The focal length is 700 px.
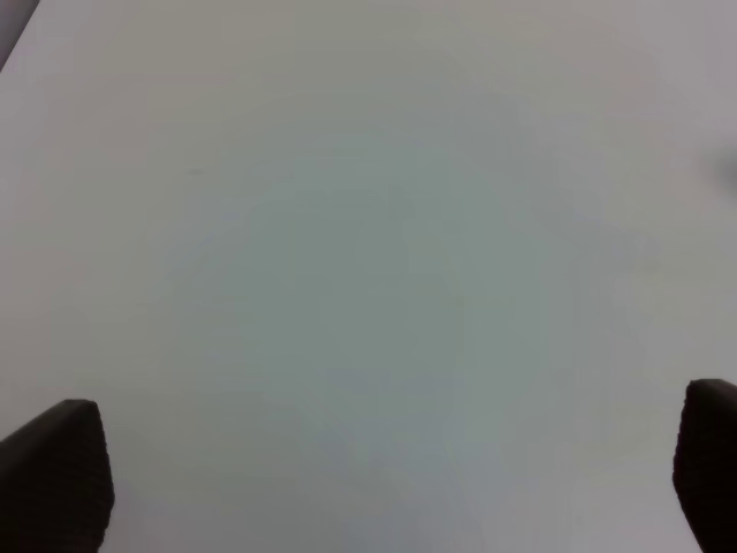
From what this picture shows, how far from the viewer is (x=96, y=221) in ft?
1.42

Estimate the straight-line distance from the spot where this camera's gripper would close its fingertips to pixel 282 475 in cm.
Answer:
25.7

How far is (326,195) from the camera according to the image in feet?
1.50

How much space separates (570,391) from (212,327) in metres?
0.21

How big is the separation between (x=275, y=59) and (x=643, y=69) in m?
0.28

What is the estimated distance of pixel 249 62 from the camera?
0.52 meters

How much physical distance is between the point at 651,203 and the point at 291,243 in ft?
0.80

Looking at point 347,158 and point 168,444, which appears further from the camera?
point 347,158

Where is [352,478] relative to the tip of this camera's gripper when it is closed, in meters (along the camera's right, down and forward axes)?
(-0.013, 0.075, 0.243)

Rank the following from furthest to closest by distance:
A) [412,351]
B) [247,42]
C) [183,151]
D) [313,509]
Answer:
1. [247,42]
2. [183,151]
3. [412,351]
4. [313,509]

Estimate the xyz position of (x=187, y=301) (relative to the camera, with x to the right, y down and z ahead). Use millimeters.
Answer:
(-107, 13, 409)

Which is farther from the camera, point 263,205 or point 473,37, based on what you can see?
point 473,37

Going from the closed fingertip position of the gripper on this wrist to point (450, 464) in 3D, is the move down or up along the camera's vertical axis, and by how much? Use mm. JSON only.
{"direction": "down", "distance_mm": 70}

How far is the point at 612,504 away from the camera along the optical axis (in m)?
0.37

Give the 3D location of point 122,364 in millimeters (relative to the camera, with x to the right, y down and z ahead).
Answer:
(-136, 47, 386)

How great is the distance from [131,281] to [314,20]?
26.1 centimetres

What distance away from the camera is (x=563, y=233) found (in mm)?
457

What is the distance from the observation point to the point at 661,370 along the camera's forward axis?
0.41 metres

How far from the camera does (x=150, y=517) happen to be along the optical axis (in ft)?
1.13

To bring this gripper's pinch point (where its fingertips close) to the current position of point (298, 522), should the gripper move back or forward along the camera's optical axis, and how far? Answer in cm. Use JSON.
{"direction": "forward", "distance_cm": 22.9}

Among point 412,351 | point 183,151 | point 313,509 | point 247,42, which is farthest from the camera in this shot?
point 247,42

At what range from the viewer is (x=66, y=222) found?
1.413 ft

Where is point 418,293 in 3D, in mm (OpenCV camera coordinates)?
(28, 9, 425)

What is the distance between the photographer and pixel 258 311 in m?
0.41

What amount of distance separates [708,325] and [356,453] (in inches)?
9.02

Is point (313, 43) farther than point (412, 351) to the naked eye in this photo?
Yes

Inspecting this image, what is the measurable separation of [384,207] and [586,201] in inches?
5.39
